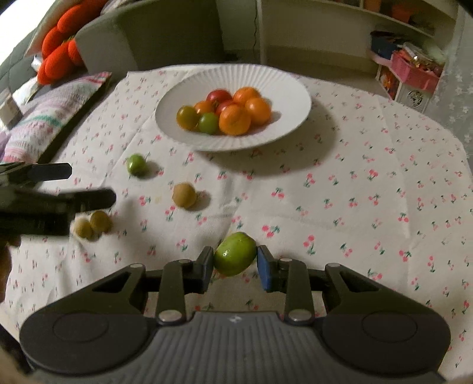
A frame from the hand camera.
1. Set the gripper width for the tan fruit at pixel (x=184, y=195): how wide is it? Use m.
about 0.027 metres
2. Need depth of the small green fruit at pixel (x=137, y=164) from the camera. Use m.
about 0.254 metres
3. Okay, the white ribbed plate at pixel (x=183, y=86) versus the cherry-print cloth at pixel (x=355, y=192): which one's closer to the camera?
the cherry-print cloth
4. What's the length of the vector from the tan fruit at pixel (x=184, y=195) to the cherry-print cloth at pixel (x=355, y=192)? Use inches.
about 7.4 inches
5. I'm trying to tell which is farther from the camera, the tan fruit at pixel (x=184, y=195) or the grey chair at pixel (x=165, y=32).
the grey chair
